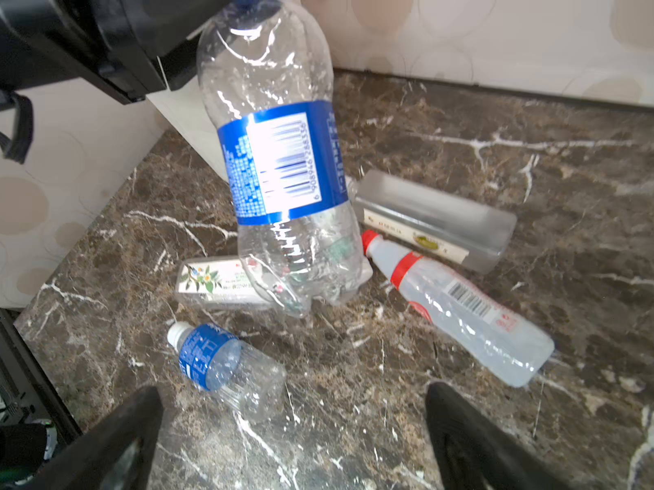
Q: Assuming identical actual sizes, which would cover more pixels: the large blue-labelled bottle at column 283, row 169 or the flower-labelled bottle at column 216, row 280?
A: the large blue-labelled bottle
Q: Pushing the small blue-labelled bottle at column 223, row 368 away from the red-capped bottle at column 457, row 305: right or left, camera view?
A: left
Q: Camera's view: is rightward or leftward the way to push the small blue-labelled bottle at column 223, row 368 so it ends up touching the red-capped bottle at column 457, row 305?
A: rightward
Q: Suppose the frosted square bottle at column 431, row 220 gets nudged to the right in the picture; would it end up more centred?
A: no
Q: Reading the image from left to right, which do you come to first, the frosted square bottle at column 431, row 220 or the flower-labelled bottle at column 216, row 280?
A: the flower-labelled bottle
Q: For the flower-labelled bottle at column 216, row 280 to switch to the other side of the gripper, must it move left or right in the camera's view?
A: right
